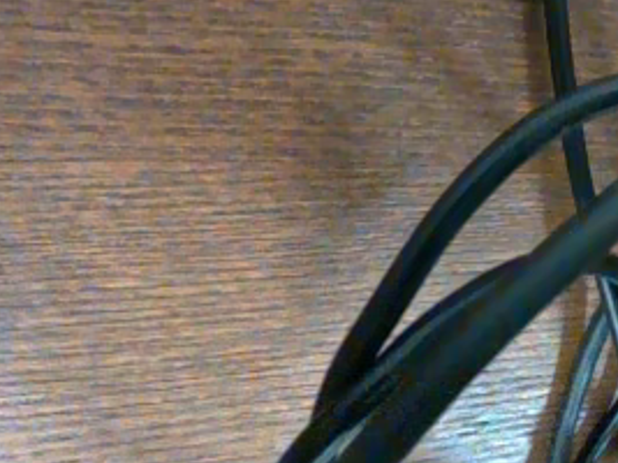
Tell me the distance between the camera and the surface at (x=355, y=221). Use cm. Answer: Roughly 12.5 centimetres from the viewpoint.
How far is the surface at (x=355, y=221) from the surface at (x=494, y=422), in cm? Answer: That's roughly 4.8 centimetres.
Tell me the distance between the camera and the surface at (x=494, y=422). Use cm. Answer: 13.8 centimetres.
Is the surface at (x=482, y=84) nearer than 5 centimetres to the camera or not? Answer yes or no. Answer: No
From the camera, how far is the surface at (x=582, y=394), in cm? Answer: Roughly 13.7 centimetres.
